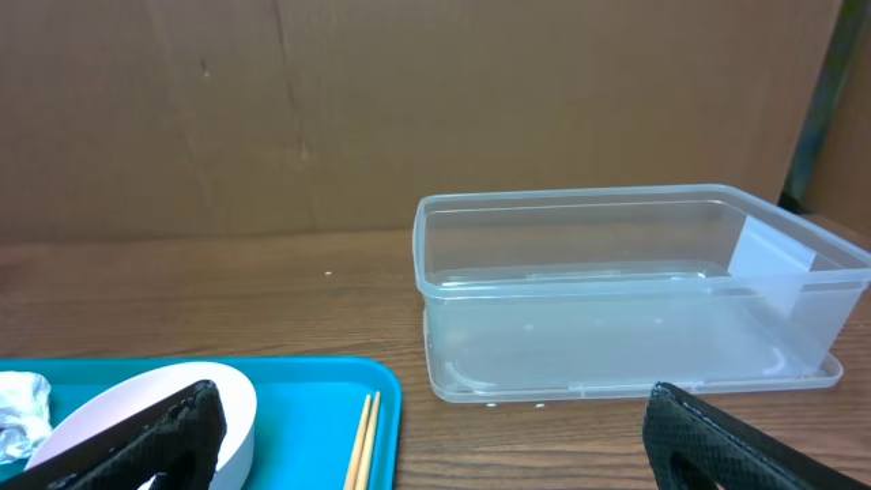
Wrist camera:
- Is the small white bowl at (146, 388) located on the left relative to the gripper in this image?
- yes
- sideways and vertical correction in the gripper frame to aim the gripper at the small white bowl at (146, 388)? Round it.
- 8 inches to the left and 6 inches down
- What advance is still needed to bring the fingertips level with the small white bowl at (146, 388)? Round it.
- 6 inches
